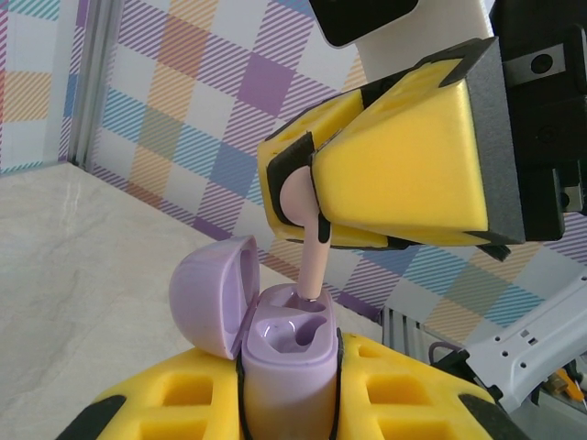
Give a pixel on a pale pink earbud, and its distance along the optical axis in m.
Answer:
(311,247), 0.083 m

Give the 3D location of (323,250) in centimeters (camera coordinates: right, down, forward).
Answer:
(0.8, 0.7, 8.3)

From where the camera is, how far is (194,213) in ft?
2.58

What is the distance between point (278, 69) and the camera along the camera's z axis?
64.7cm

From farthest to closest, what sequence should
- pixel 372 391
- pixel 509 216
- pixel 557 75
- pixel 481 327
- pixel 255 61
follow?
pixel 481 327
pixel 255 61
pixel 557 75
pixel 509 216
pixel 372 391

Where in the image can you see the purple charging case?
(285, 348)

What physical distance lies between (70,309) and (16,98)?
0.41 metres

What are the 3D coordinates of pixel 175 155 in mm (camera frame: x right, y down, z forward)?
(-236, -138, 753)

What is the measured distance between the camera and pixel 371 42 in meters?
0.16

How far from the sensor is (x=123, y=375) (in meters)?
0.39

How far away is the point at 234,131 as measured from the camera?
705mm

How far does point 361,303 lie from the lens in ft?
2.47

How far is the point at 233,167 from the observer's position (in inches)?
28.72

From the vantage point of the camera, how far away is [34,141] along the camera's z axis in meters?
0.68

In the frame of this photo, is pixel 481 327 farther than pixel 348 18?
Yes

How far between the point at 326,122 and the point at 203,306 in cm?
6.6

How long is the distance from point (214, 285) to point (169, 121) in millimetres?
734

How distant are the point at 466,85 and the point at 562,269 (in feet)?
2.38

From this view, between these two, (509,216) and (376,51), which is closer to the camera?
(509,216)
